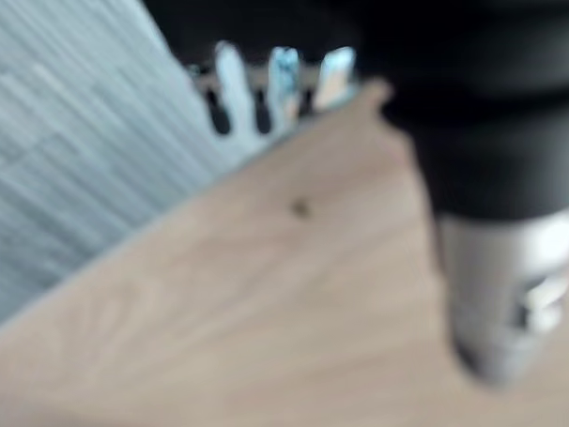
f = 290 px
In the real scene, pixel (551, 307) and pixel (556, 292) are separated by 0.4 cm, point to point.
The distance from the camera to pixel (469, 263) comes out to 6.1 cm.
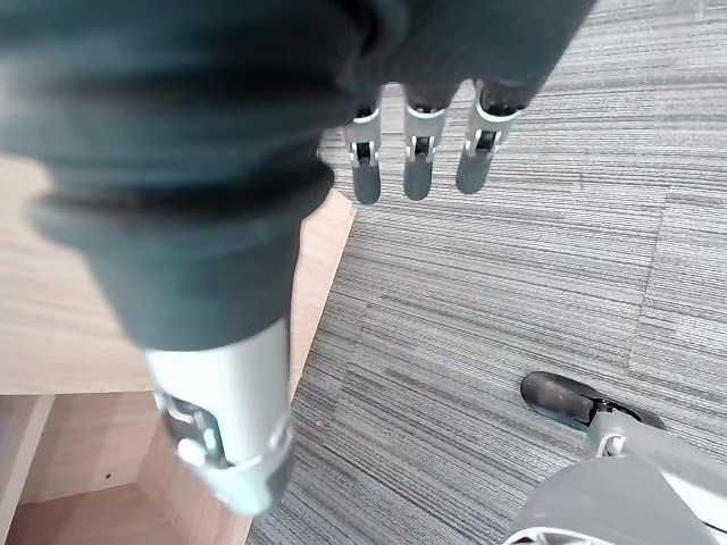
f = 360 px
In the real scene, pixel (724, 307) and pixel (445, 245) are separated by 39.1 cm, point to point.
The distance from the camera to pixel (91, 436) comes out to 73.6 cm.
